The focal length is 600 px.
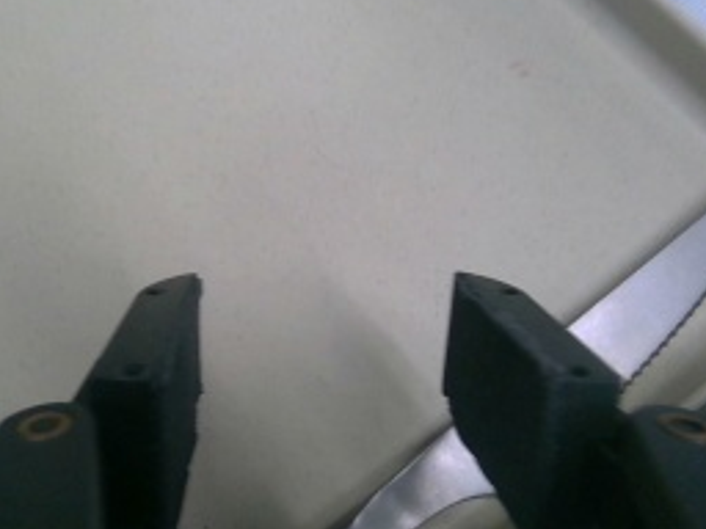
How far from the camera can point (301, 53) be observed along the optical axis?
0.528ft

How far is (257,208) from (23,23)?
87mm

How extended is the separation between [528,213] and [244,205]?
7.0cm

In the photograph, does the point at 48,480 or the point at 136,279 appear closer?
the point at 48,480

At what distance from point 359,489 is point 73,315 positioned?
3.25 inches

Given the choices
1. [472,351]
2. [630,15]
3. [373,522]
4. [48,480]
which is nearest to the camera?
[48,480]

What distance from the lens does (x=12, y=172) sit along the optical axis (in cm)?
15.0

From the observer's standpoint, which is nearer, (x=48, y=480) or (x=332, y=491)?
(x=48, y=480)

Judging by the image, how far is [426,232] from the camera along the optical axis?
0.15 m

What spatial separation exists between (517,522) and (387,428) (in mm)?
65

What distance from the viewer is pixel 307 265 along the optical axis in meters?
0.15

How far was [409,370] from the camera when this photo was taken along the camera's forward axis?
14.6 centimetres

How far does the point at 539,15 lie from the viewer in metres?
0.17

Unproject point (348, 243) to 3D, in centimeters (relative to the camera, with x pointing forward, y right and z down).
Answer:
(15.2, -0.2, -0.5)

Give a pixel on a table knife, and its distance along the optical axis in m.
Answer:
(649, 315), 0.150 m

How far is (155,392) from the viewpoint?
0.226 feet

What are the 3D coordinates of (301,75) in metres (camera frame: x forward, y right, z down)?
(0.160, -0.014, -0.050)

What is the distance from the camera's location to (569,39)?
16.4 centimetres
